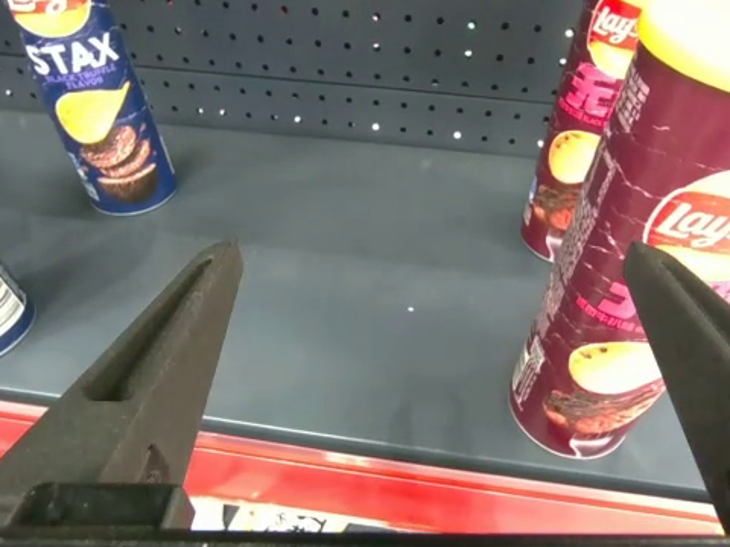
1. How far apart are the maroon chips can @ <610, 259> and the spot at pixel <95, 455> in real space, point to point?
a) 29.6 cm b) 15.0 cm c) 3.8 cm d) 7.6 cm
b)
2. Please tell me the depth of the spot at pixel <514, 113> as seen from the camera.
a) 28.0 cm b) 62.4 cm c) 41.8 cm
c)
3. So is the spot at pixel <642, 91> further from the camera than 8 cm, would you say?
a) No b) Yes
b)
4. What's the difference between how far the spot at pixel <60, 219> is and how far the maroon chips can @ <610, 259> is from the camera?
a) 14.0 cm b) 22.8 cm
b)
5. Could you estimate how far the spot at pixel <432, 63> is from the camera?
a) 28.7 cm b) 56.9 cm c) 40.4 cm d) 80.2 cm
c)
